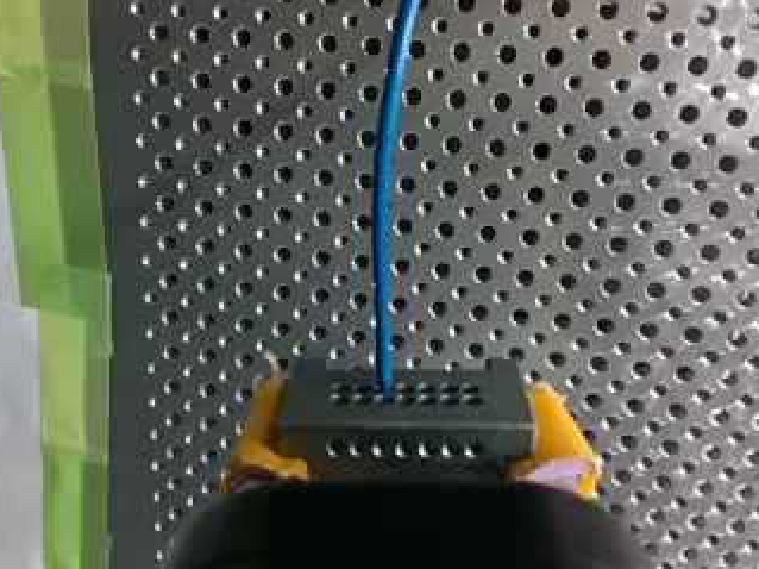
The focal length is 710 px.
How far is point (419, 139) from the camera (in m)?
0.33
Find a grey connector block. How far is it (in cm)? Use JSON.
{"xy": [438, 432], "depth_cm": 11.3}
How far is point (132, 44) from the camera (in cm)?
33.6
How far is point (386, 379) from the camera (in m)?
0.12
